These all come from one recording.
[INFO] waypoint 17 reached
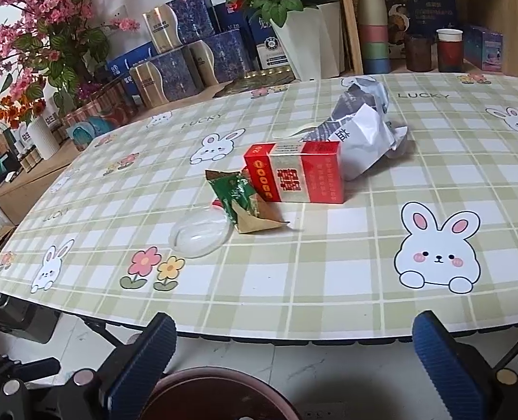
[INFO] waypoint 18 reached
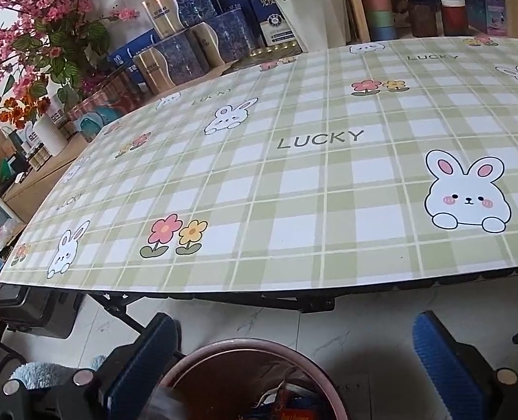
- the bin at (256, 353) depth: 33.9 cm
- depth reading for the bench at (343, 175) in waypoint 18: 25.1 cm
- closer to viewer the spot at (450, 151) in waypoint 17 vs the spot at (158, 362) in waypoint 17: the spot at (158, 362) in waypoint 17
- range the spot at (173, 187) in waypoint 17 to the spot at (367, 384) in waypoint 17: 55.5 cm
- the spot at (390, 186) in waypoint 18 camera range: 22.1 cm
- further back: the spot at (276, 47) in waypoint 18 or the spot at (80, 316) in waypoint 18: the spot at (80, 316) in waypoint 18
